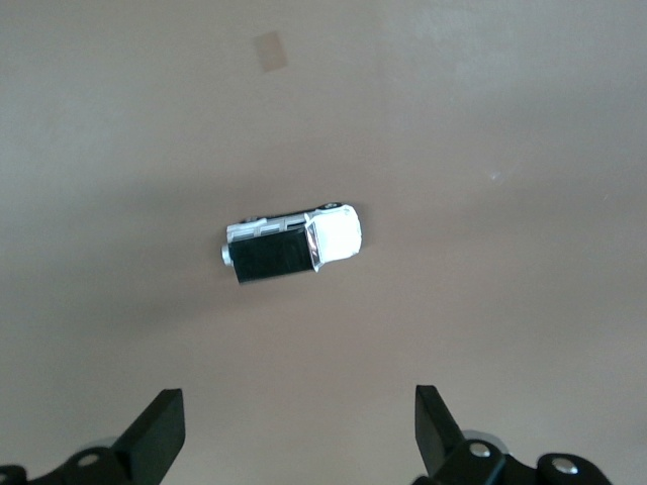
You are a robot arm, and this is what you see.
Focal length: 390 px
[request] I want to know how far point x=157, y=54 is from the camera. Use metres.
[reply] I'd say 0.338 metres.
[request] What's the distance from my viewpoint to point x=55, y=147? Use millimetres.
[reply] That's 356 millimetres.
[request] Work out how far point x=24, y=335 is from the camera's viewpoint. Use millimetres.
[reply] 413 millimetres from the camera.
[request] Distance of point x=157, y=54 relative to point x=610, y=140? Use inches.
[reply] Looks like 17.3 inches.
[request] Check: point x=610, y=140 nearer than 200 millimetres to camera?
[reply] No
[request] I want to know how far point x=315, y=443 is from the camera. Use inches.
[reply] It's roughly 19.2 inches from the lens.
